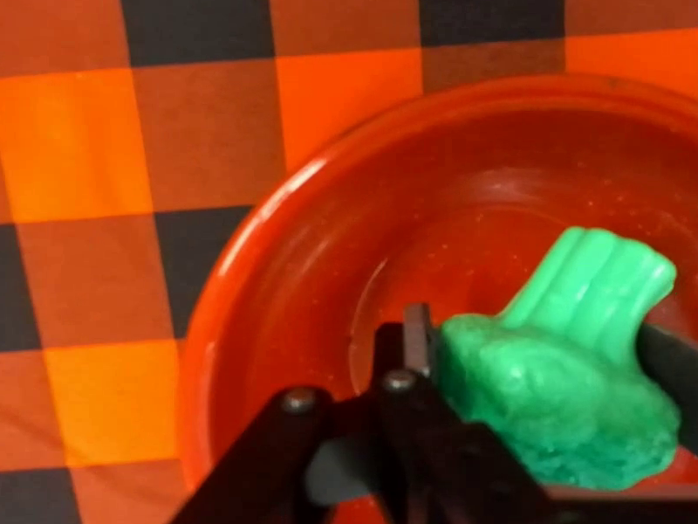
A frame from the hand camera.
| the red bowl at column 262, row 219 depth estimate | 13.8 cm |
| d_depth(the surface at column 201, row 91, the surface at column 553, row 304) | 3.4 cm |
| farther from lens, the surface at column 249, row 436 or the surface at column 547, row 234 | the surface at column 547, row 234 |
